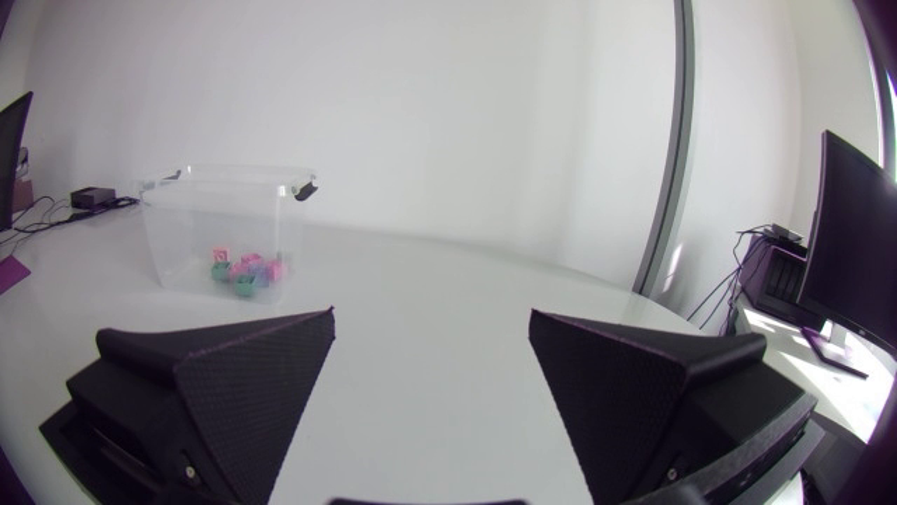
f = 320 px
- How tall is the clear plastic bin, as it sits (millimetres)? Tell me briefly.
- It's 177 millimetres tall.
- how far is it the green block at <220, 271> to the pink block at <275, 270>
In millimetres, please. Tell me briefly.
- I'd say 92 millimetres.
